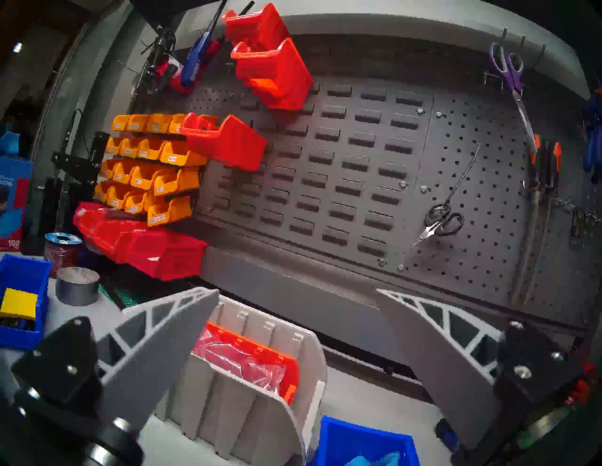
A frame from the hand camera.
(1) If you measured from the camera, would point (472,153) or point (351,126) be closer? Tell me briefly.
Solution: Point (472,153), by the look of it.
(2) For this image, determine the depth of point (111,235). (in metres) Tell me briefly.
Solution: Roughly 0.452 meters from the viewpoint.
(3) Camera distance of point (376,24)? (in metres) Answer in a sentence.
Solution: I'd say 0.469 meters.
(4) what depth is point (311,363) at
(in metres) Answer in a sentence.
Solution: The depth is 0.306 meters.
(5) Distance of point (364,51) from the lens? (in metres) Tell me briefly.
Solution: About 0.455 meters from the camera.
